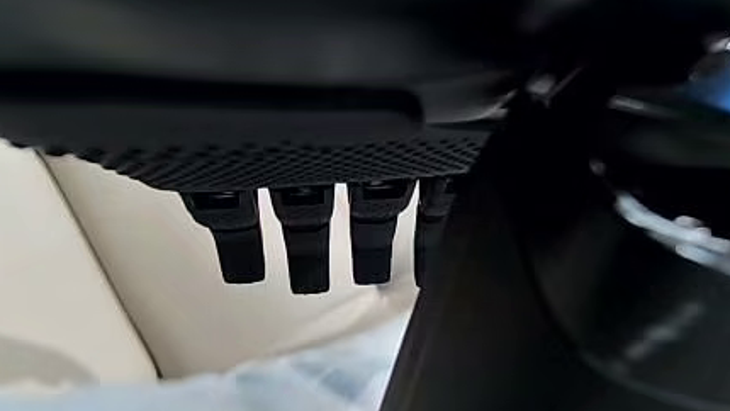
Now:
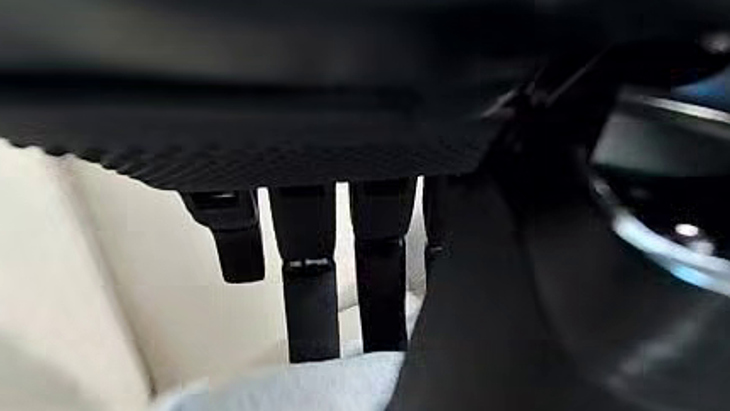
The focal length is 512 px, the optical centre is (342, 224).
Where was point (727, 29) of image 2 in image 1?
on the gripper
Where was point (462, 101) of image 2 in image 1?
on the gripper
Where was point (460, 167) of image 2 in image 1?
on the gripper
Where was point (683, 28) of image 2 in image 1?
on the gripper
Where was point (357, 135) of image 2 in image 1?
on the gripper
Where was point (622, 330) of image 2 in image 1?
on the gripper
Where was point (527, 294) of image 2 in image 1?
on the gripper
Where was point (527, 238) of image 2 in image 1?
on the gripper
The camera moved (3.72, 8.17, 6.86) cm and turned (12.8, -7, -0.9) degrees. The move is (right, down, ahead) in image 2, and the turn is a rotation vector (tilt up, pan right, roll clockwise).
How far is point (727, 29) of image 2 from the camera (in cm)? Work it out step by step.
Match in image 1: it moves with the camera, so can't triangulate
Depth ≈ 5.4 cm
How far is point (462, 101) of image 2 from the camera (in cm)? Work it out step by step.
Match in image 1: it moves with the camera, so can't triangulate
Depth ≈ 6.6 cm
